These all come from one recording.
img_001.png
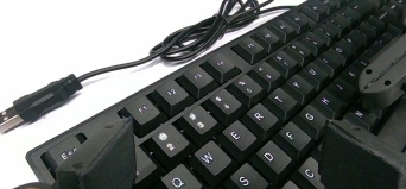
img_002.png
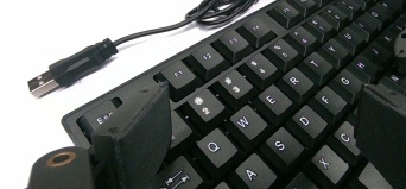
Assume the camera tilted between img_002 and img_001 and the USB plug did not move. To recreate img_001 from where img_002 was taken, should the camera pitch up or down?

up

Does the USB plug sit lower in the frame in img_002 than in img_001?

no

